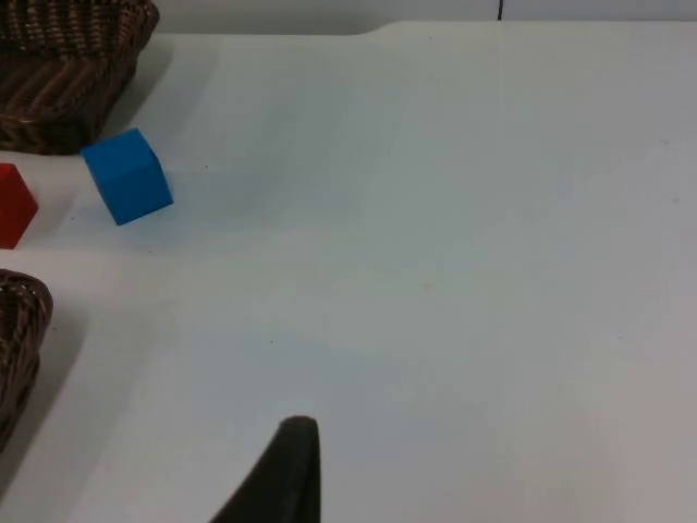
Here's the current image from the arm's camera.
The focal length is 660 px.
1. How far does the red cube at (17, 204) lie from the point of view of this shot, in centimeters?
54.1 centimeters.
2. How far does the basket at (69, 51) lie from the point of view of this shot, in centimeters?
69.2 centimeters.
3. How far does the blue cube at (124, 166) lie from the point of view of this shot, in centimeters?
52.4 centimeters.
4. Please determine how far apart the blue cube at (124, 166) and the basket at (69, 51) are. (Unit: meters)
0.249 meters.
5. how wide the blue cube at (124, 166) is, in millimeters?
50 millimeters.
